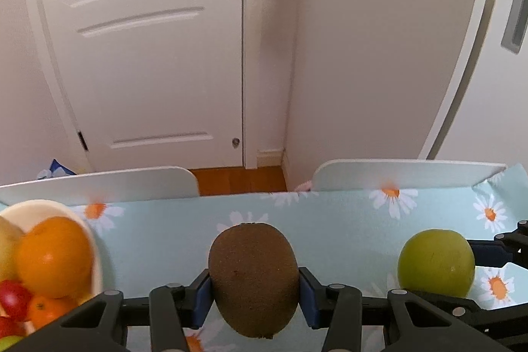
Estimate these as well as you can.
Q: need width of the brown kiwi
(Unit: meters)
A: 0.041
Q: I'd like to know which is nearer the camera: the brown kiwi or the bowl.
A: brown kiwi
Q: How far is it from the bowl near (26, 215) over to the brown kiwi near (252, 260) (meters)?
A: 0.224
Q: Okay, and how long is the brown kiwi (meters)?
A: 0.058
